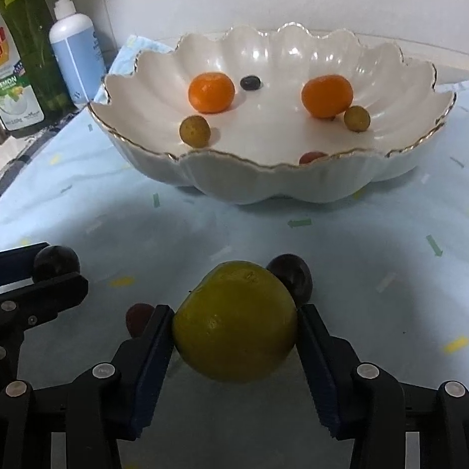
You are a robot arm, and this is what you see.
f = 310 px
(1) I'd like to know the width of the yellow fruit located at (234, 327). Report lengths in centimeters. Leave out the unit.
Solution: 4.0
(2) How far do you reckon the scalloped white bowl located at (259, 139) is from the yellow fruit located at (234, 327)? Report lengths in centimeters. Leave out the unit.
Solution: 18.8
(3) What distance is the yellow fruit located at (234, 327) from the camera at? Report lengths in centimeters. Leave out the unit.
Solution: 9.6
(4) Looking at this photo, what's the depth of the scalloped white bowl? Report lengths in centimeters. Leave out the unit.
Solution: 25.0
